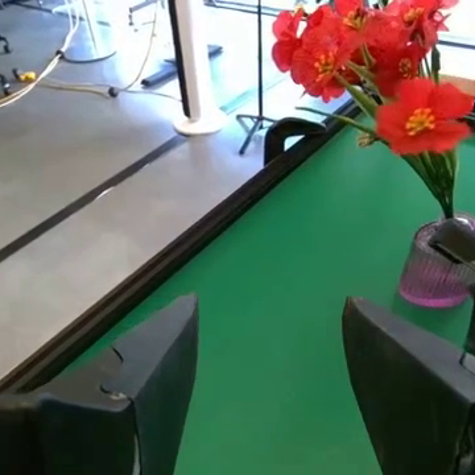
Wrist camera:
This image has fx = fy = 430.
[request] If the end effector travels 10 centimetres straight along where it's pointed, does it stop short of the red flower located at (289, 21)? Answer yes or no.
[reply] yes
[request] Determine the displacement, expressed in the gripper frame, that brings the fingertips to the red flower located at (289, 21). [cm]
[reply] right by 2.6, up by 9.0 and forward by 17.1
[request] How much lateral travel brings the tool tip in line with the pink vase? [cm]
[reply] right by 16.6
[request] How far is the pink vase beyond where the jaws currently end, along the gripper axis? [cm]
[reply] 22.8
